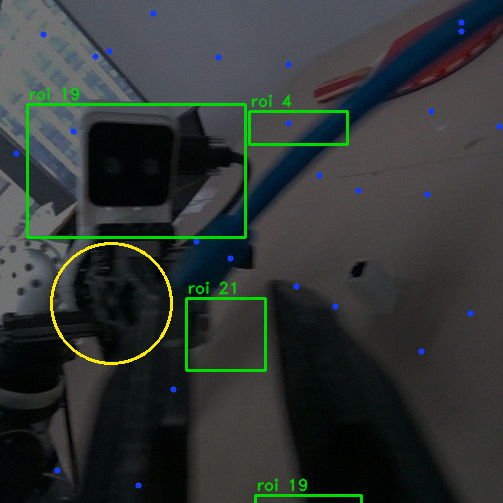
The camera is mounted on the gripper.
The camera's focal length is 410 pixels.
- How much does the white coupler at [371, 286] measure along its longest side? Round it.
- Around 0.04 m, longest side.
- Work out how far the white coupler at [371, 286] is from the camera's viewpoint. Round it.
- That's 0.25 m.
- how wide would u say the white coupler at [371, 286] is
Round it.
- I'd say 0.02 m.
